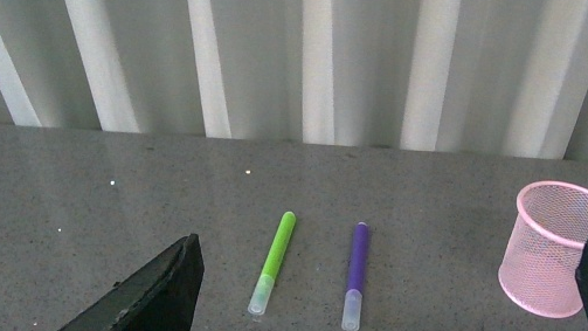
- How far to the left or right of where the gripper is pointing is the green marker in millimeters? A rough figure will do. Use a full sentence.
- The TCP must translate sideways to align with the green marker, by 82 millimetres to the left.
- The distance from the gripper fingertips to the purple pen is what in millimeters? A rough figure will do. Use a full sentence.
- The gap from the gripper tips to the purple pen is around 379 millimetres.
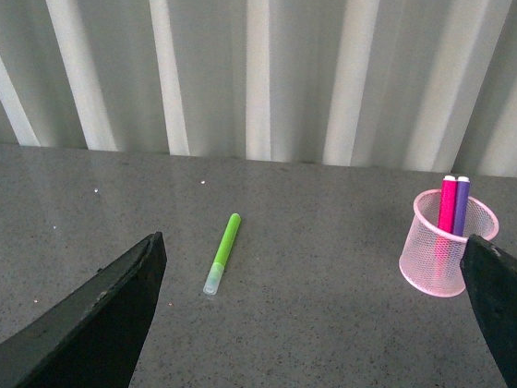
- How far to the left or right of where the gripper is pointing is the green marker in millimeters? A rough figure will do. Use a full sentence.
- The TCP must translate sideways to align with the green marker, by 82 millimetres to the left.
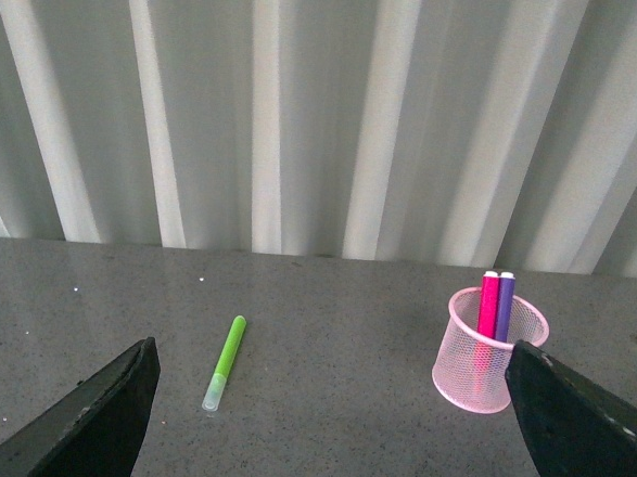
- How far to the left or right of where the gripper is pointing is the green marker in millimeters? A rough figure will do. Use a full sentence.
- The TCP must translate sideways to align with the green marker, by 83 millimetres to the left.
